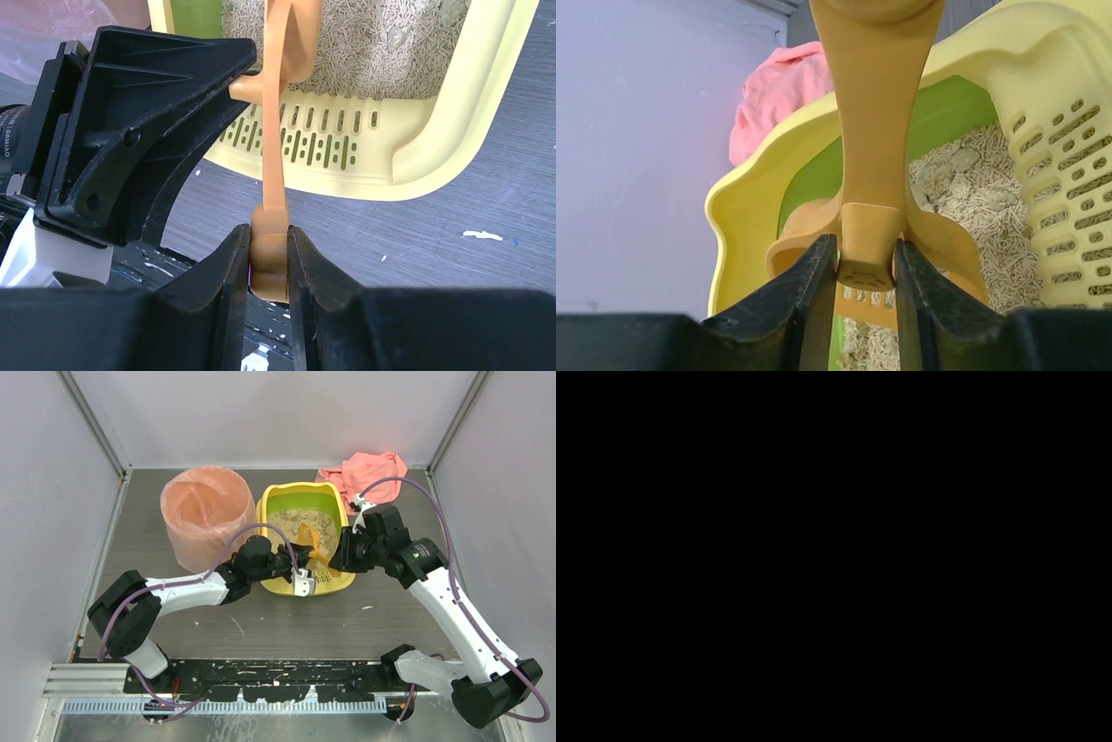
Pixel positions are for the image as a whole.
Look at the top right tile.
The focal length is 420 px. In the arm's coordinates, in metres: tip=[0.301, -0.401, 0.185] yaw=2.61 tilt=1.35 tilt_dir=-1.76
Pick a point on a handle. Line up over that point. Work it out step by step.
Handle: pixel (875, 99)
Going straight down, the gripper lands at: (962, 256)
Error right in the picture: about 0.047 m (measured parallel to the ground, though from here the point appears left of the landing spot)
Error up in the picture: about 0.027 m
Picture right, in the arm's axes = (cos(yaw), sin(yaw)) = (cos(2.61), sin(2.61)) = (-0.862, 0.507)
Picture up, in the arm's axes = (-sin(yaw), cos(yaw)) = (-0.507, -0.862)
Move = error right * picture right + error up * picture up = 0.047 * (-0.862, 0.507) + 0.027 * (-0.507, -0.862) = (-0.054, 0.001) m
Goal = tip + move = (0.301, -0.401) + (-0.054, 0.001) = (0.247, -0.400) m
Length of the move = sqrt((-0.054)^2 + 0.001^2) = 0.054 m
Lined up to begin with (within 0.02 m)? 0.054 >= 0.02, so no
